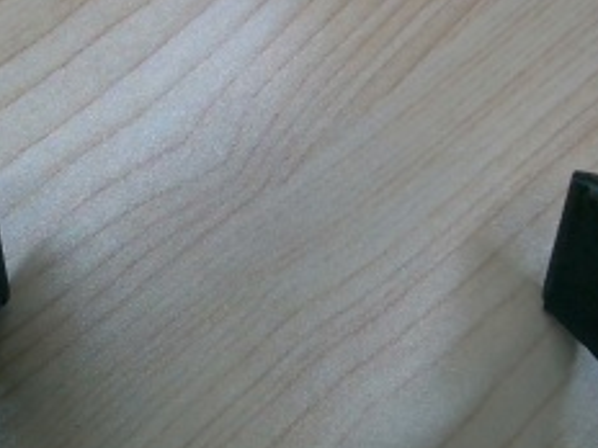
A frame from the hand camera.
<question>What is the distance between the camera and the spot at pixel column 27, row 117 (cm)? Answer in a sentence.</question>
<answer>The camera is 10.2 centimeters from the spot at pixel column 27, row 117.</answer>
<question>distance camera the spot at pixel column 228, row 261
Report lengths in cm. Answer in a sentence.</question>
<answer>It's about 9.7 centimeters away.</answer>
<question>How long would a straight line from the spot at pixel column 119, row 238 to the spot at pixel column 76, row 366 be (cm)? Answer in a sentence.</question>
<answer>It's about 2.3 centimeters.</answer>
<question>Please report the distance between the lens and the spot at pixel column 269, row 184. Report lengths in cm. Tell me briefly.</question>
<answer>10.3 centimeters.</answer>
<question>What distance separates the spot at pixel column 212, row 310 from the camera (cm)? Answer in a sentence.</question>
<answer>I'd say 9.3 centimeters.</answer>
